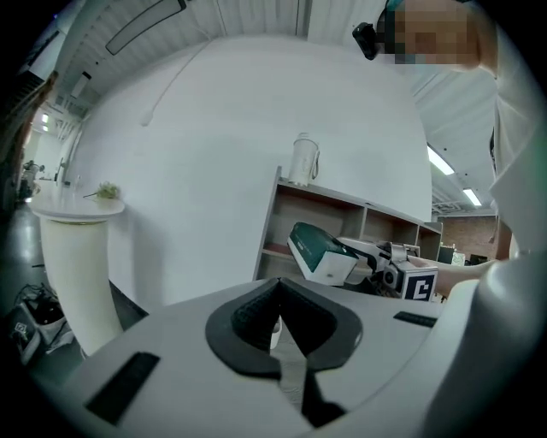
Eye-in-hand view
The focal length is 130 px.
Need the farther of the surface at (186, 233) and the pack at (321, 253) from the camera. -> the surface at (186, 233)
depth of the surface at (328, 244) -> ~21.0 cm
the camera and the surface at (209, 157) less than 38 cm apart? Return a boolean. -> false
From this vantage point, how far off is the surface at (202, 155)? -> ~54.0 cm
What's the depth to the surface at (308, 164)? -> ~41.1 cm
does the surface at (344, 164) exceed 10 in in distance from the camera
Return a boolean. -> true
